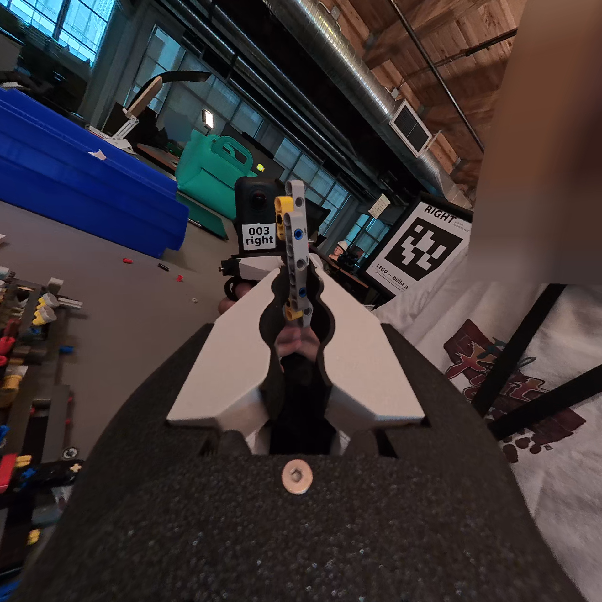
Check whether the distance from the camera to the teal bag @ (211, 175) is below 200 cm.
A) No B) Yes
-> B)
